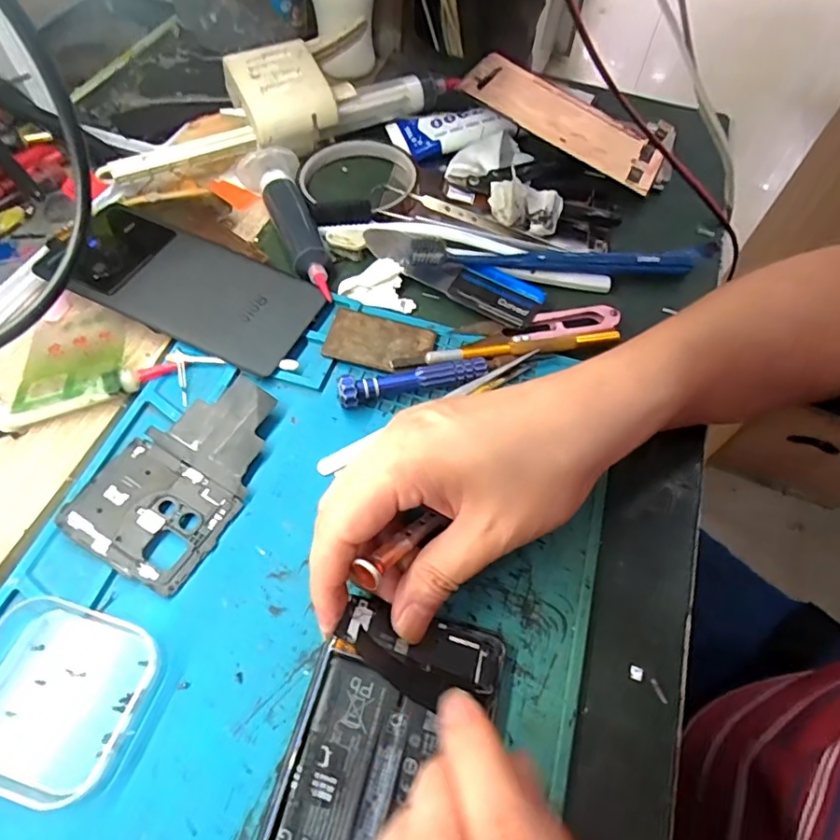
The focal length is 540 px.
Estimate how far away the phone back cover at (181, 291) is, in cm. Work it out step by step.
Opposite edges: (86, 235), (302, 336)
True size across the view ≈ 14.2 cm
Size in the image = √((302 − 86)² + (336 − 235)²) = 238 px
Depth = focal length × true size / size in the image = 540 × 14.2 / 238 = 32.2 cm
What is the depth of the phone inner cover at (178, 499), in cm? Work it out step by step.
Opposite edges: (257, 385), (109, 565)
True size across the view ≈ 11.4 cm
Size in the image = √((257 − 109)² + (565 − 385)²) = 233 px
Depth = focal length × true size / size in the image = 540 × 11.4 / 233 = 26.4 cm
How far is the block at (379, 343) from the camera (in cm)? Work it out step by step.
Opposite edges: (331, 324), (432, 350)
True size across the view ≈ 6.0 cm
Size in the image = √((432 − 331)² + (350 − 324)²) = 104 px
Depth = focal length × true size / size in the image = 540 × 6.0 / 104 = 31.2 cm
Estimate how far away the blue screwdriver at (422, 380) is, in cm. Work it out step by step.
Opposite edges: (338, 394), (488, 372)
True size across the view ≈ 8.3 cm
Size in the image = √((488 − 338)² + (394 − 372)²) = 152 px
Depth = focal length × true size / size in the image = 540 × 8.3 / 152 = 29.5 cm
